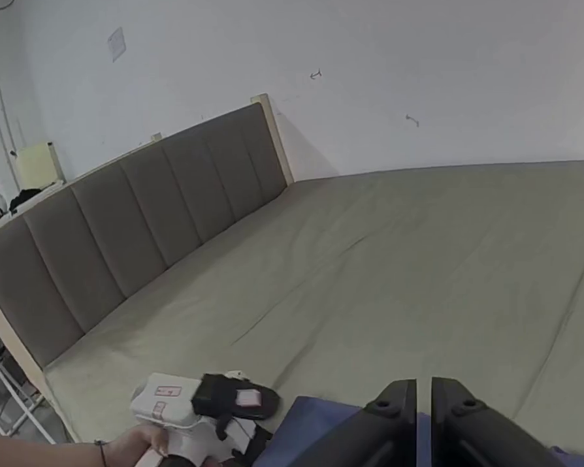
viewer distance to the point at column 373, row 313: 57 cm
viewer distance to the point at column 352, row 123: 127 cm
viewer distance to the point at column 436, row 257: 65 cm
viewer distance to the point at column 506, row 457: 6 cm
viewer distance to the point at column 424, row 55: 100 cm
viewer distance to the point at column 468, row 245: 64 cm
